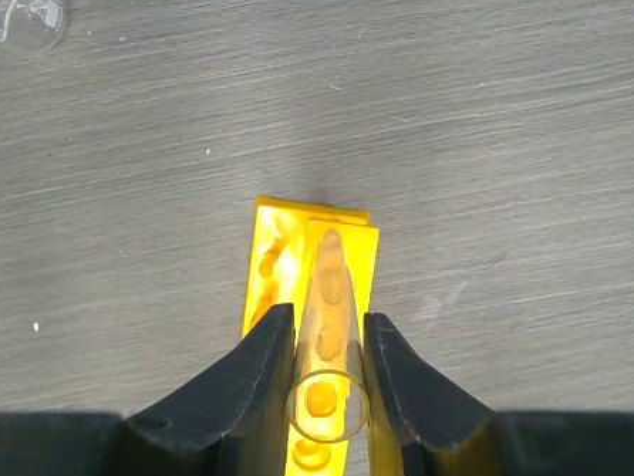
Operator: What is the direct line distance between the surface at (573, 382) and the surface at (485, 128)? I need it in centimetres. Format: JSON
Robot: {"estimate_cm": 19.5}
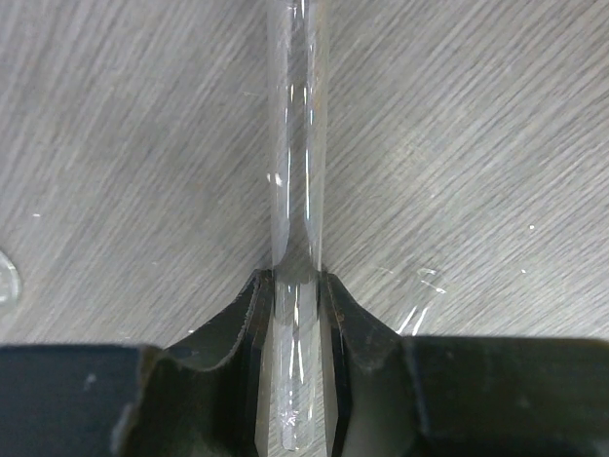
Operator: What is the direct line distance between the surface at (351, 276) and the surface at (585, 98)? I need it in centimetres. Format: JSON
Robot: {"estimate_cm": 9.9}
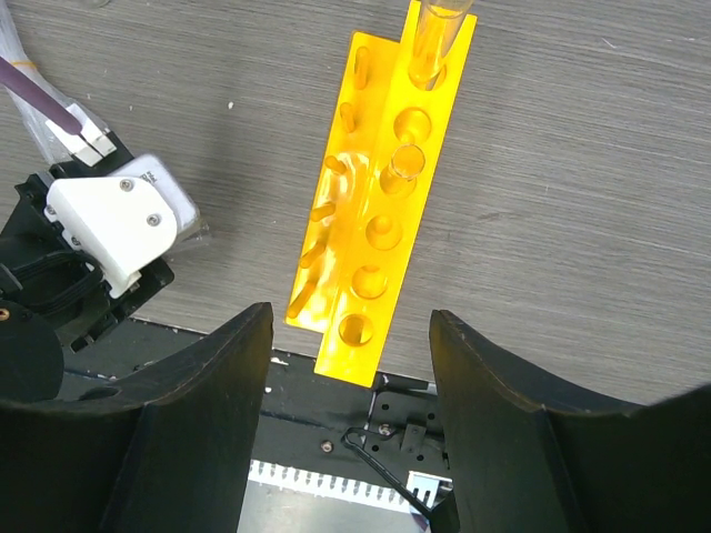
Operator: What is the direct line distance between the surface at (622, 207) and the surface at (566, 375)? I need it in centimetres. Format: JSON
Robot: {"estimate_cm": 14.6}
